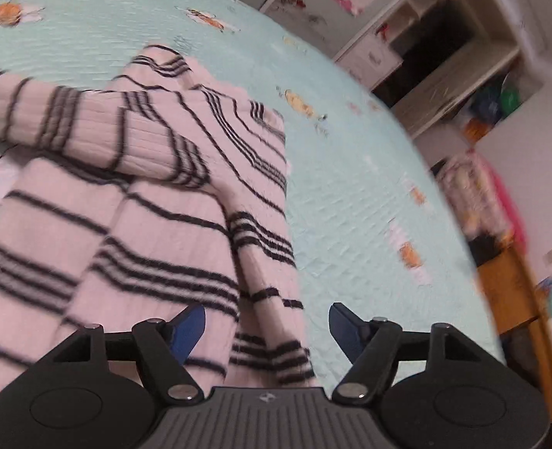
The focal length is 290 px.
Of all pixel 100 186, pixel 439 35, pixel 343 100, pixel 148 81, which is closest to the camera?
pixel 100 186

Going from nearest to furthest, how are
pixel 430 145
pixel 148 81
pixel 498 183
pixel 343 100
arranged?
pixel 148 81, pixel 343 100, pixel 498 183, pixel 430 145

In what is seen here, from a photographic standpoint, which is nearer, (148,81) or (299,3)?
(148,81)

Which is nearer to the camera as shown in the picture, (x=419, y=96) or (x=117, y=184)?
(x=117, y=184)

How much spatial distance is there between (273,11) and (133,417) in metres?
2.344

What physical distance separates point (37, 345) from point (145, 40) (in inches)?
17.61

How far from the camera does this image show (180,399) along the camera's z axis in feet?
0.184

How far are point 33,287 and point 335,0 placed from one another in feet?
7.760

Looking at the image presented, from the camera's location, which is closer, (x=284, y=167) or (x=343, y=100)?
(x=284, y=167)

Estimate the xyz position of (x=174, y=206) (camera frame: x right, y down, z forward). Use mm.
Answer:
(-76, -14, 205)

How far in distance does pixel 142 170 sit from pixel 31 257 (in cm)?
10.5

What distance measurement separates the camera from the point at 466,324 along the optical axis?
1.817 feet

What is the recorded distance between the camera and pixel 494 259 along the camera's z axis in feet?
4.206

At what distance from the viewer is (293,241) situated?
11.96 inches

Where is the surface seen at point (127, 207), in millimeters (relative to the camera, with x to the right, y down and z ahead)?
(-102, -12, 180)

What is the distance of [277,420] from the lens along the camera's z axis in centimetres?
5.3

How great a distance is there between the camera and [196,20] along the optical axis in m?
0.540

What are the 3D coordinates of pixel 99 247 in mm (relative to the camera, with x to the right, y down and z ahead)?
(-109, 14, 154)

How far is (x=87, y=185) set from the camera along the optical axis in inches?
6.59

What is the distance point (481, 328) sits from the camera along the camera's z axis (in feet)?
2.074

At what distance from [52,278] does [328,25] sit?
2.352 meters

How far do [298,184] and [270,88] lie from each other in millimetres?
266

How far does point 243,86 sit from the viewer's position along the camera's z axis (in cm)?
45.6
